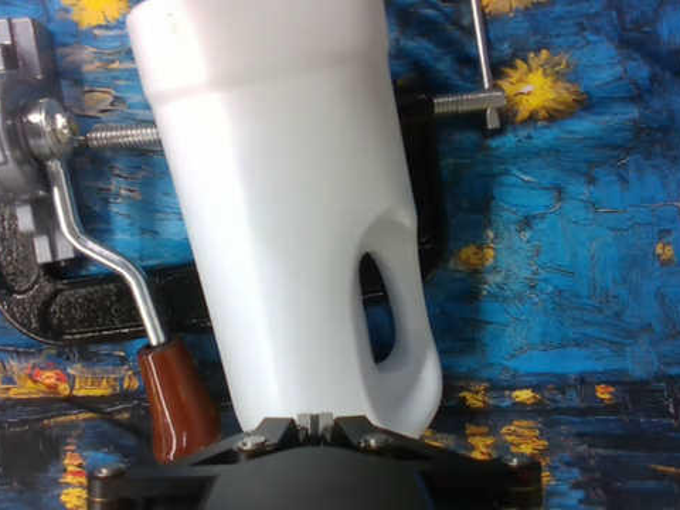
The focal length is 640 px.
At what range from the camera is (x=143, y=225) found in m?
0.418

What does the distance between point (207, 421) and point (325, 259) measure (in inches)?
5.91

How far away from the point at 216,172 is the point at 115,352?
0.177 meters

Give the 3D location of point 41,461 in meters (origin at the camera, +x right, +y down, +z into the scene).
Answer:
(-0.199, 0.138, 0.427)

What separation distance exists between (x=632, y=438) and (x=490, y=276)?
145 mm

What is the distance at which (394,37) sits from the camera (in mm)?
410

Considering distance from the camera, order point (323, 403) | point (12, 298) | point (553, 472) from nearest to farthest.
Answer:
point (323, 403)
point (12, 298)
point (553, 472)

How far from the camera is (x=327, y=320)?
0.326 meters

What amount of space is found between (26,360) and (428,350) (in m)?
0.263

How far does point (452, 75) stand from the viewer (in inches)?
16.23

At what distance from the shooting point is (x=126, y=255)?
1.260ft

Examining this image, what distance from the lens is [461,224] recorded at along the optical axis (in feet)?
1.381

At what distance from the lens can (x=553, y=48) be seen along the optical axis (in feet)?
1.356

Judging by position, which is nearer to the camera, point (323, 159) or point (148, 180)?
point (323, 159)

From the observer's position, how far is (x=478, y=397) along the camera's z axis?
0.432 meters

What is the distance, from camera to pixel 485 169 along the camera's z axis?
0.419 m

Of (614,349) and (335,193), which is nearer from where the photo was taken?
(335,193)

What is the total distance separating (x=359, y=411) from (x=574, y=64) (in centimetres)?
26.0

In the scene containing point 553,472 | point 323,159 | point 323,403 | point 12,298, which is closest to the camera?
point 323,159

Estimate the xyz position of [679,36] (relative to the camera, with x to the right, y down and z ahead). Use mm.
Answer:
(217, -140, 414)

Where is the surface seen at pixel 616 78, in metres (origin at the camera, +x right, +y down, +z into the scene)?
(0.178, -0.113, 0.415)

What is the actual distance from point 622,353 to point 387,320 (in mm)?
158

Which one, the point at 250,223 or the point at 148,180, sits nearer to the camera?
the point at 250,223
